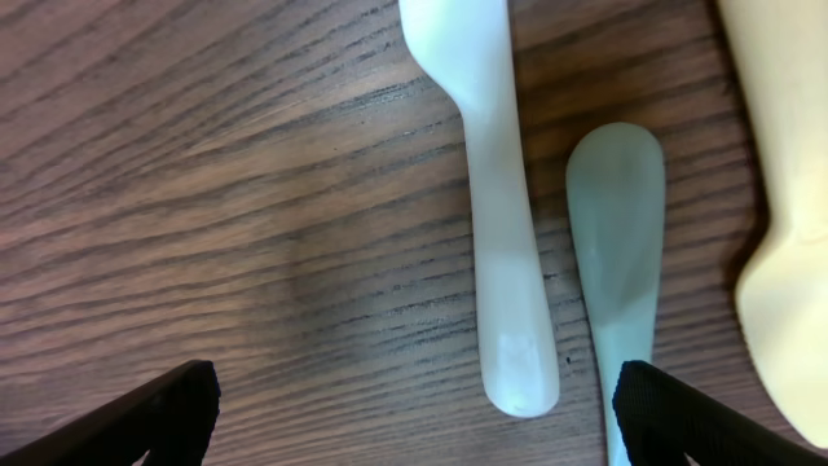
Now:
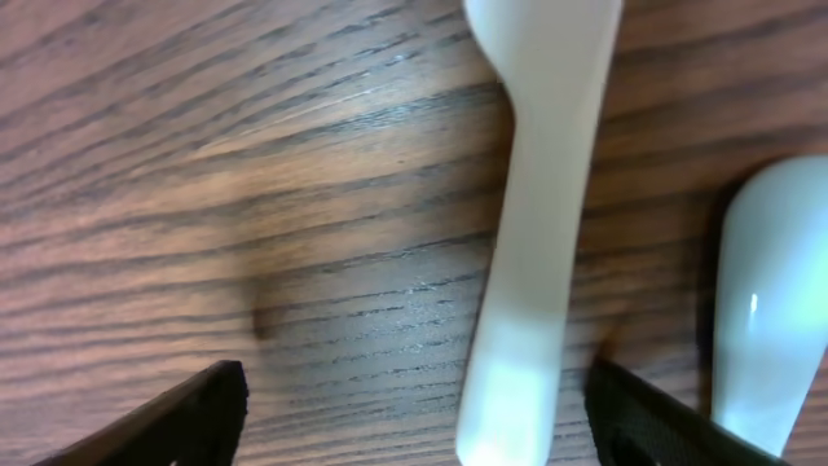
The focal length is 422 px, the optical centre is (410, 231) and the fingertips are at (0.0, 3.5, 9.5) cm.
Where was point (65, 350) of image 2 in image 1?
[90, 321]
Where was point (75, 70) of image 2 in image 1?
[100, 96]
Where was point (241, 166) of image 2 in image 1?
[221, 159]
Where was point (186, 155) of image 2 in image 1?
[181, 154]
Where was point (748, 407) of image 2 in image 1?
[618, 327]
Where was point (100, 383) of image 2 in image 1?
[118, 350]
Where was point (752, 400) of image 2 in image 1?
[618, 323]
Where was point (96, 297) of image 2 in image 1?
[115, 273]
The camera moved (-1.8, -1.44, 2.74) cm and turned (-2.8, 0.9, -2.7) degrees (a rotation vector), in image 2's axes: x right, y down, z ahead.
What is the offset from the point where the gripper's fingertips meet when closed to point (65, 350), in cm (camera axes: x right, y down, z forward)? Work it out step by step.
In image 1: (90, 321)
Lens distortion: small
Corrected for the turn = (90, 321) rotated by (2.8, -0.9, 2.7) degrees = (79, 285)
Parallax in y = 285 - 350 = -65 px
Pixels from centre = 285 - 231 = 54 px
Depth = (focal length × move down - pixels from centre × move ahead) / parallax = (422 × (-1.44) - 54 × 2.74) / (-65) = (-607.68 - 147.96) / (-65) = -755.64 / (-65) = 11.6 cm
Right of the camera = (x - centre x) × depth / focal length = (65 - 410) × 11.6 / 422 = -9.5 cm
Down from the camera = (y - centre y) × depth / focal length = (350 - 231) × 11.6 / 422 = 3.3 cm
From the fingertips = (right, down, depth) - fingertips = (-9.5, 3.3, 11.6) - (0.0, 3.5, 9.5) = (-9.5, -0.2, 2.1) cm
Between the fingers? no
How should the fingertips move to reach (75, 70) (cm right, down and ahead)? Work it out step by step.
In image 1: (100, 96)
Lens distortion: small, but the shift is too small to rely on once the turn is undone
Depth by eye ≈ 8.0 cm
Right of the camera = (x - centre x) × depth / focal length = (75 - 410) × 8.0 / 422 = -6.4 cm
Down from the camera = (y - centre y) × depth / focal length = (70 - 231) × 8.0 / 422 = -3.1 cm
From the fingertips = (right, down, depth) - fingertips = (-6.4, -3.1, 8.0) - (0.0, 3.5, 9.5) = (-6.4, -6.6, -1.5) cm
Between the fingers? no
